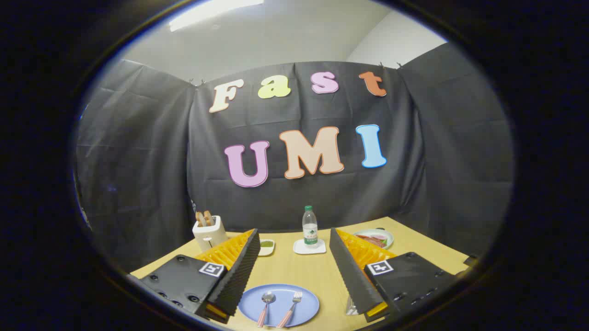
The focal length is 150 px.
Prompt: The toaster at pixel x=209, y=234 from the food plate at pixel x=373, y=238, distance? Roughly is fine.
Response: 26 in

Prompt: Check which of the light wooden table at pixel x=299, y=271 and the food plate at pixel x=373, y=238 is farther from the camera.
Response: The food plate

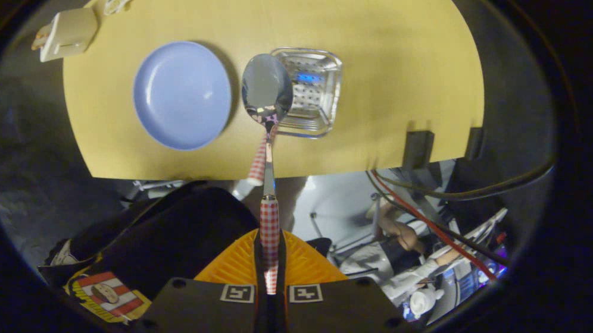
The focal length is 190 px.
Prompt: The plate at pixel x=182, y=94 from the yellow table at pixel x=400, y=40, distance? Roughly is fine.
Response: 15 in

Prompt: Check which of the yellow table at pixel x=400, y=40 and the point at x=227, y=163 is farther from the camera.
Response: The point at x=227, y=163

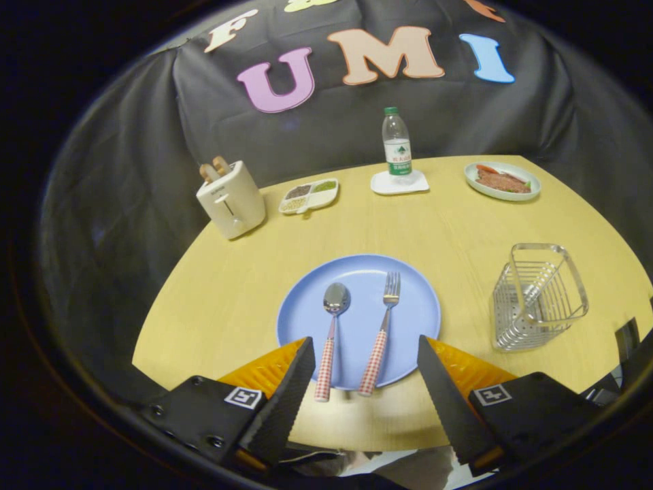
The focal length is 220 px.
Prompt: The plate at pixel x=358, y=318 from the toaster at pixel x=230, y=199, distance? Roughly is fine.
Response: 16 in

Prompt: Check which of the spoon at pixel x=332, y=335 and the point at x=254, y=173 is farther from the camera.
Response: The point at x=254, y=173

